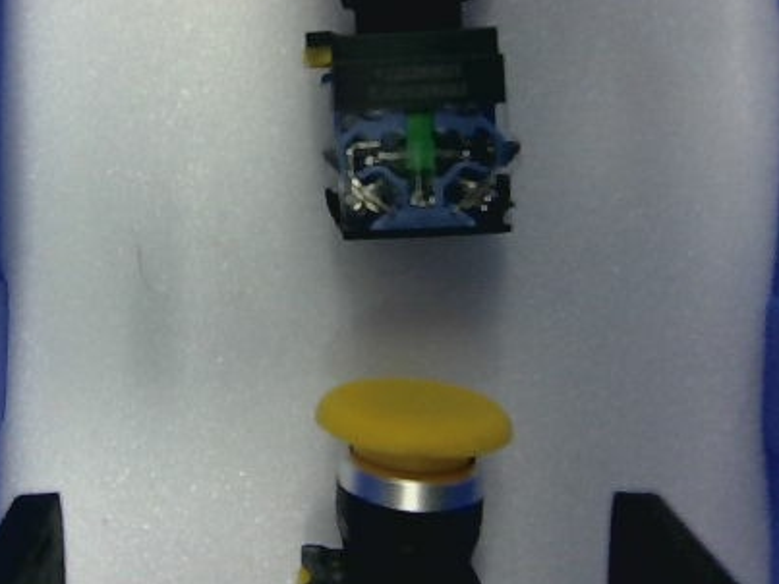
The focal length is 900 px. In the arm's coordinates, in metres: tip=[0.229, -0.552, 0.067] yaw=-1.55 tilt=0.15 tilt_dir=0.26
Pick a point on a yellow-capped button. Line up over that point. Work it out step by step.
Yellow-capped button: at (406, 426)
Going straight down, the gripper lands at: (342, 484)
Error right in the picture ~ 0.013 m
Error up in the picture ~ 0.011 m
Picture right, in the arm's axes = (cos(yaw), sin(yaw)) = (cos(-1.55), sin(-1.55)) = (0.021, -1.000)
Picture up, in the arm's axes = (-sin(yaw), cos(yaw)) = (1.000, 0.021)
Move = error right * picture right + error up * picture up = 0.013 * (0.021, -1.000) + 0.011 * (1.000, 0.021) = (0.011, -0.013) m
New position = tip + move = (0.229, -0.552) + (0.011, -0.013) = (0.240, -0.565) m
Length of the move = sqrt(0.011**2 + (-0.013)**2) = 0.017 m
Lined up to begin with (within 0.02 m)? 0.017 < 0.02, so yes
